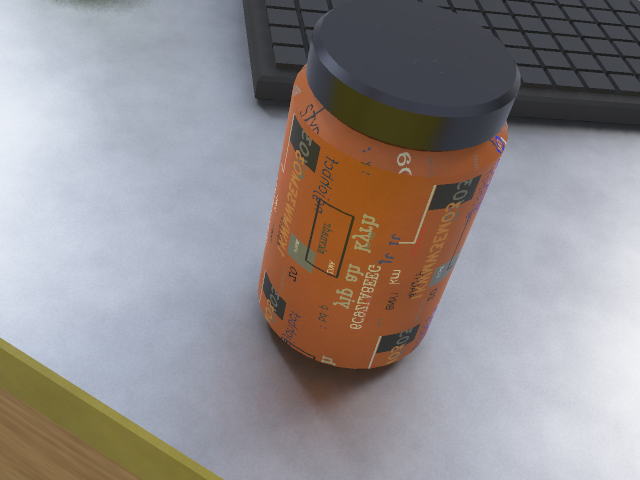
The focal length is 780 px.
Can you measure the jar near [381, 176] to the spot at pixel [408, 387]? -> approx. 9.6 cm
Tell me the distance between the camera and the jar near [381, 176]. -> approx. 21.3 cm
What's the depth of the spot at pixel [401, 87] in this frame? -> approx. 20.5 cm
